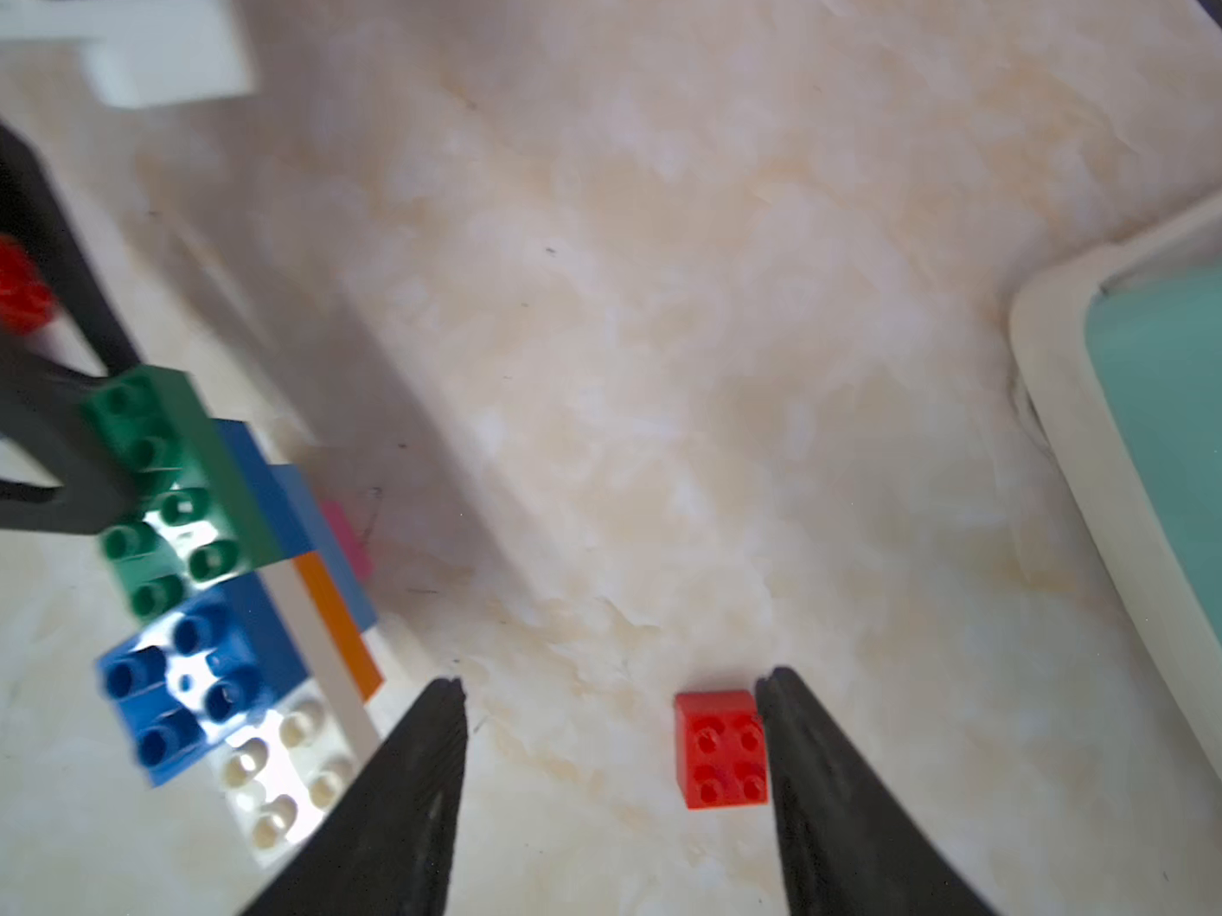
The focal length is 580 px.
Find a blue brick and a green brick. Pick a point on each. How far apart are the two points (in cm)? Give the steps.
Blue brick: at (214, 662), depth ≈ 14.2 cm
Green brick: at (197, 535), depth ≈ 15.9 cm
Gap in the image plane ≈ 3.0 cm
Depth gap = 15.9 - 14.2 = 1.7 cm
Total distance = √(gap in the image plane² + depth gap²) = √(3.0² + 1.7²) = 3.4 cm
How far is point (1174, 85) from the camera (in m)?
0.313
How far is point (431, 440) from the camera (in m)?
0.245
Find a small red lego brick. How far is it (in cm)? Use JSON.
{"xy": [716, 719], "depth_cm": 22.4}
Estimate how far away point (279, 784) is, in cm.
14.8
